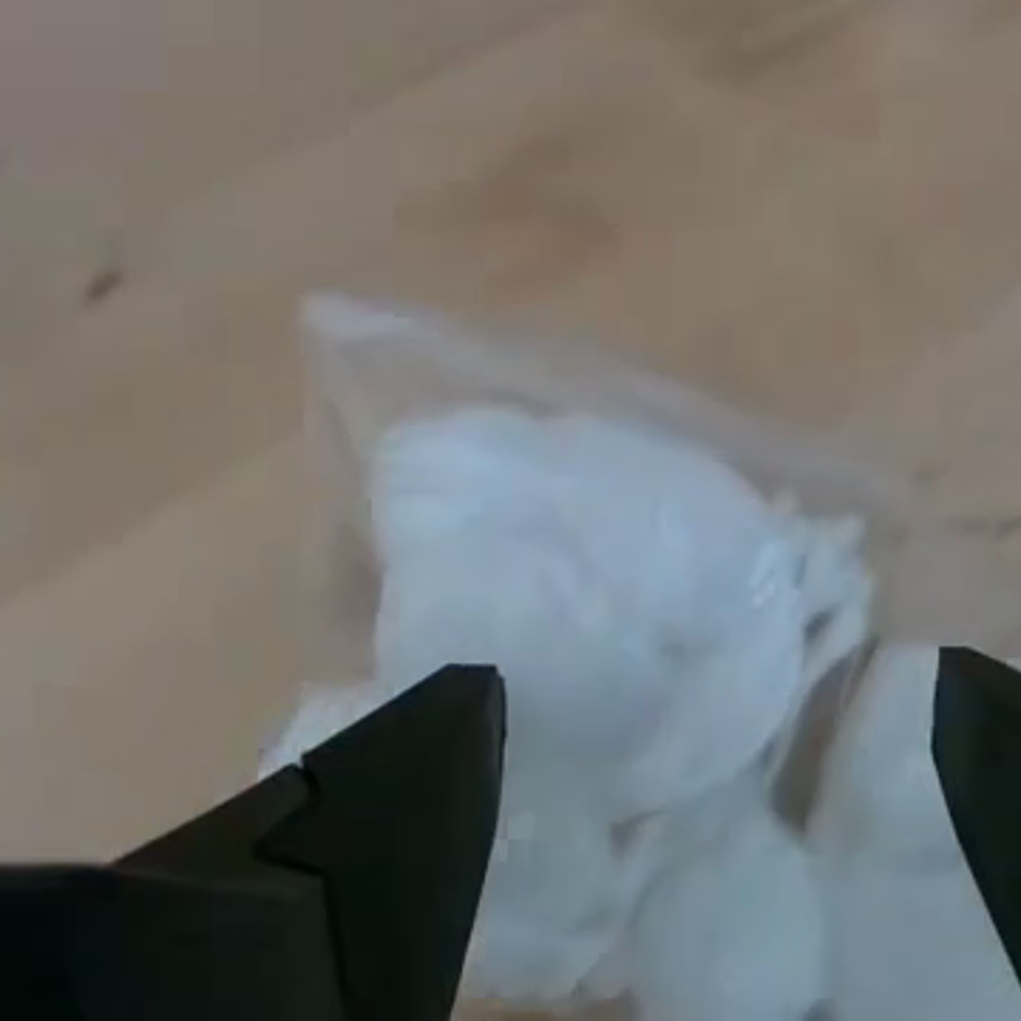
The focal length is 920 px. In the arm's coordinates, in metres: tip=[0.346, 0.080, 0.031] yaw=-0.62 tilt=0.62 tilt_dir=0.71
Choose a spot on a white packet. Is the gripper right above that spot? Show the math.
White packet: at (650, 713)
Spot straight below the gripper: (679, 691)
Offset right in the image ~ -0.004 m
Offset up in the image ~ -0.003 m
Image right, in the arm's axes = (cos(yaw), sin(yaw)) = (cos(-0.62), sin(-0.62)) = (0.814, -0.581)
Image up, in the arm's axes = (-sin(yaw), cos(yaw)) = (0.581, 0.814)
Move = offset right * image right + offset up * image up = -0.004 * (0.814, -0.581) + (-0.003) * (0.581, 0.814) = (-0.005, 0.000) m
Goal = tip + move = (0.346, 0.080) + (-0.005, 0.000) = (0.341, 0.080) m
Distance to move = sqrt((-0.005)**2 + 0.000**2) = 0.005 m
Lined up (within 0.02 m)? 0.005 < 0.02, so yes
